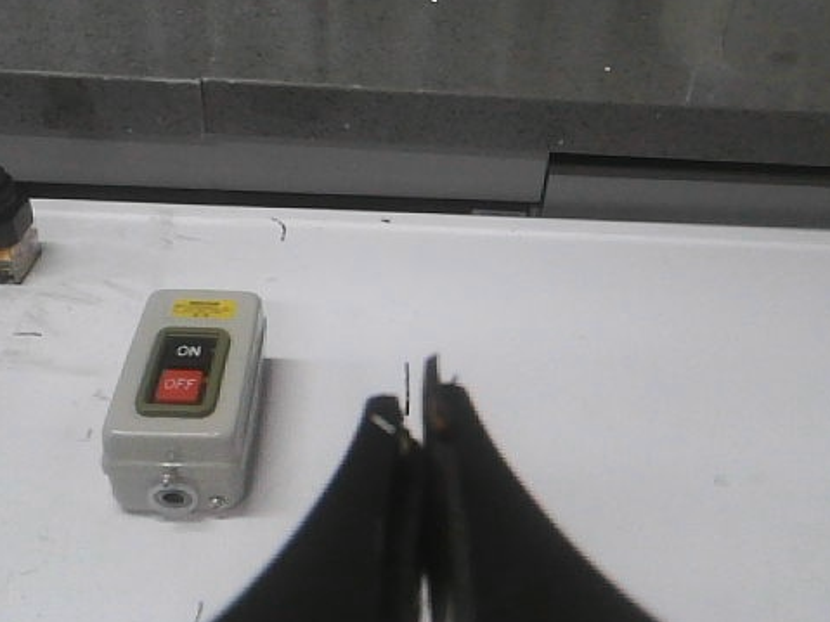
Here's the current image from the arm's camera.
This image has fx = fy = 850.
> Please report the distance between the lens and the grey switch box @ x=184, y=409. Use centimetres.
It's about 35.4 cm away.
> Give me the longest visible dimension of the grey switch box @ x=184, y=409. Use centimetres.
Around 10.6 cm, longest side.
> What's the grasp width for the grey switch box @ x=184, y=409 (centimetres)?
Something like 6.4 cm.
